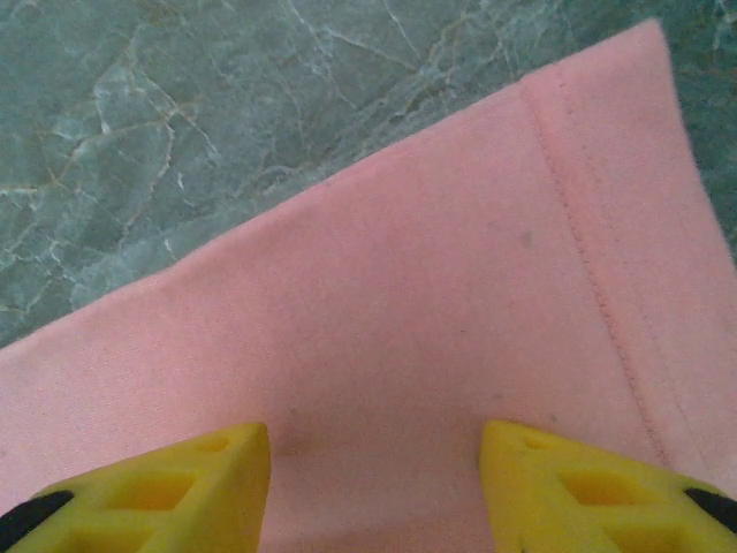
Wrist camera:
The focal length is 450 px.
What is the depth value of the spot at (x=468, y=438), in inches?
The spot at (x=468, y=438) sits about 3.7 in away.
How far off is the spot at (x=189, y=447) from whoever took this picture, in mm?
About 78 mm from the camera.
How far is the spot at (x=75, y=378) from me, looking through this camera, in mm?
Its depth is about 103 mm.
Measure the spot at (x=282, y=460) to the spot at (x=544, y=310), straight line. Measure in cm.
About 6.5 cm apart.
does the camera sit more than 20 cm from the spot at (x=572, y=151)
nope
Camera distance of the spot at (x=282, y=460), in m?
Looks like 0.099 m.
